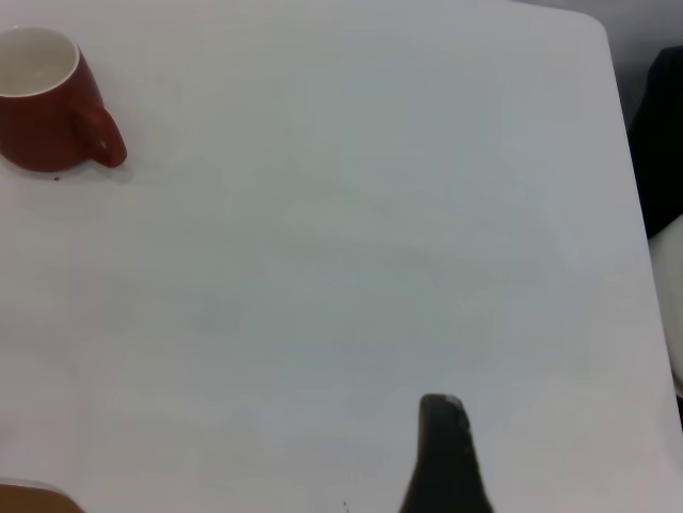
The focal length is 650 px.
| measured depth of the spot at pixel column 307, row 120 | 62 cm. |
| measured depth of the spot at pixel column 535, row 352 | 51 cm. |
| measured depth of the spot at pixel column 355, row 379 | 49 cm. |
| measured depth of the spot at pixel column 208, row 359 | 49 cm. |
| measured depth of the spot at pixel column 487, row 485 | 46 cm. |
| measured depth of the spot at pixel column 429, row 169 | 60 cm. |
